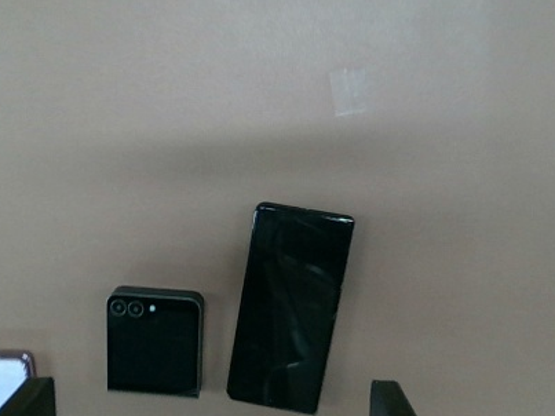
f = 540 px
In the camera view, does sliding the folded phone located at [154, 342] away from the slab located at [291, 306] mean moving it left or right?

Left

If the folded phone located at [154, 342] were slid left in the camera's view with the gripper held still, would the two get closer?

No

